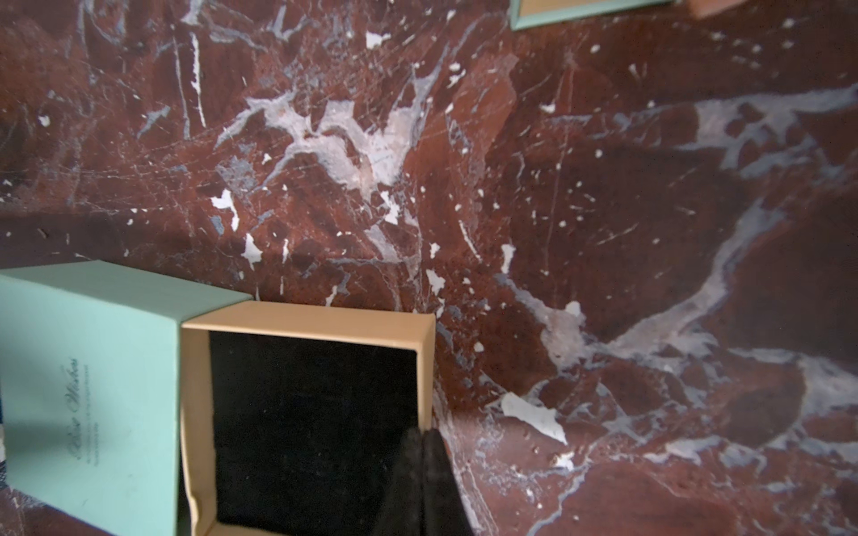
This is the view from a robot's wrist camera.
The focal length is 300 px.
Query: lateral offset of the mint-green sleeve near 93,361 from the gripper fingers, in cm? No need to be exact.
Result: Should be 12 cm to the left.
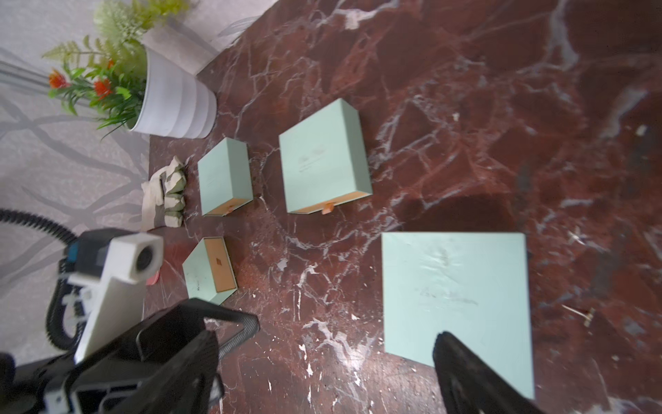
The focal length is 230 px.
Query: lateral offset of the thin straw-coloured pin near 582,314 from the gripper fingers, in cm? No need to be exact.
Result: Should be 17 cm to the right.
